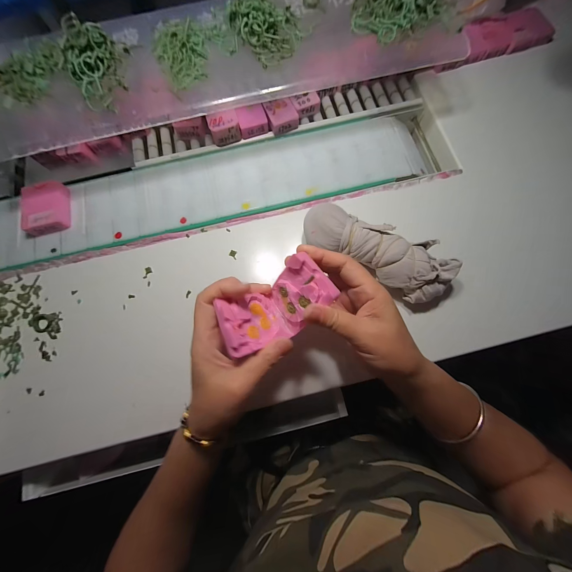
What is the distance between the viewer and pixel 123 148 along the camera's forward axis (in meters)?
0.395

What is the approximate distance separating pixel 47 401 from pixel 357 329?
40.4 cm

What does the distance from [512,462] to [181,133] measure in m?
0.590

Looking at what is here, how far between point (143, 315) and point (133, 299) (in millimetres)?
26

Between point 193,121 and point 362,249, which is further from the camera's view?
point 193,121

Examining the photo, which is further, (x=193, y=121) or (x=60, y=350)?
(x=193, y=121)

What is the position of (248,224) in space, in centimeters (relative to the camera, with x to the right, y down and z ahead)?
(-5.6, -9.3, 36.1)

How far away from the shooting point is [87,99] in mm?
287

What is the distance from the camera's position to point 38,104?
0.956 ft

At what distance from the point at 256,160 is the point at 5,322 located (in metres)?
0.424

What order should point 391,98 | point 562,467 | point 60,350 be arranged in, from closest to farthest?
point 562,467 → point 60,350 → point 391,98

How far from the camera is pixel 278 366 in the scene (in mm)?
312

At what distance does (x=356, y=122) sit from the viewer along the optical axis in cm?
39.0

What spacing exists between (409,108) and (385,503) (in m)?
0.532

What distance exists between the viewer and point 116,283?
1.112ft

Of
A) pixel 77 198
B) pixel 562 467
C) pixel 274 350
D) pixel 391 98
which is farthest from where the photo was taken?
pixel 391 98

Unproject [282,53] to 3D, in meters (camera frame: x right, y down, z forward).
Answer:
(-0.004, -0.288, 0.297)

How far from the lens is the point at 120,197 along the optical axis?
0.366 meters

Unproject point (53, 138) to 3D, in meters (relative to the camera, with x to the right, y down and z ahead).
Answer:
(-0.281, -0.179, 0.291)

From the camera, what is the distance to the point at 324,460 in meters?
0.310

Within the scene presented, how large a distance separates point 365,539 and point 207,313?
0.214 meters

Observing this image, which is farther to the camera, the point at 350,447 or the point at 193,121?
the point at 193,121

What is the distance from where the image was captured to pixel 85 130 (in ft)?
0.951
